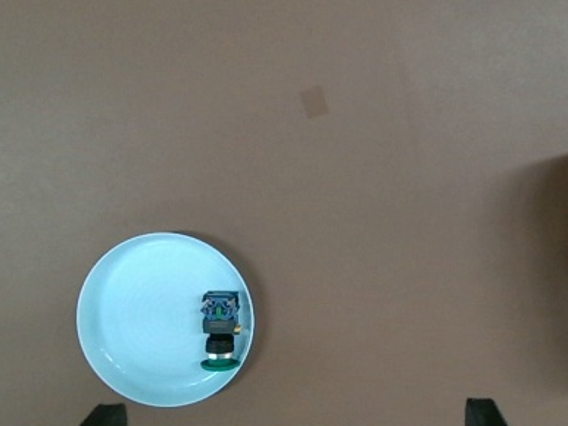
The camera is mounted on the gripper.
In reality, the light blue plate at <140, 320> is 18.3 cm wide.
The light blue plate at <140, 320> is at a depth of 60.2 cm.
